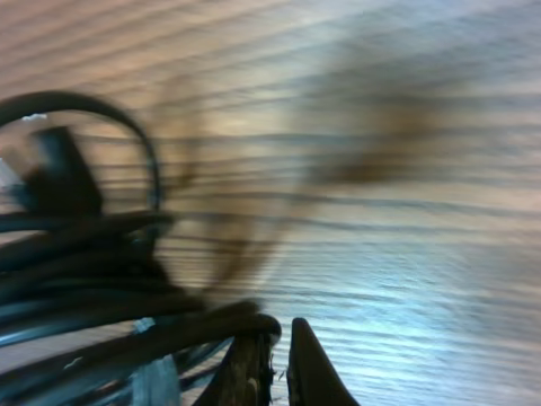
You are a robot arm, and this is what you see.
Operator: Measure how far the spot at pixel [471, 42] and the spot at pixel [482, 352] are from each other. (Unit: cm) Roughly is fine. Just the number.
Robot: 11
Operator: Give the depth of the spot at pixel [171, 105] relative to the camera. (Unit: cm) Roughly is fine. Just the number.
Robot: 14
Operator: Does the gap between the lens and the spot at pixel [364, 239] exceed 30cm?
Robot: no
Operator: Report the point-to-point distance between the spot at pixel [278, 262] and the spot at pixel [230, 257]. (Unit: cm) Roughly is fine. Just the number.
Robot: 2
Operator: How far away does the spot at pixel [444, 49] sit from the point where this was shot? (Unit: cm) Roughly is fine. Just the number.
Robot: 11
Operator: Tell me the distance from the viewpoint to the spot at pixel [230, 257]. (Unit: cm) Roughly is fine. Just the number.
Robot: 15
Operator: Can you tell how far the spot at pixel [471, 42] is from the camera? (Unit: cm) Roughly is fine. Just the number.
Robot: 11
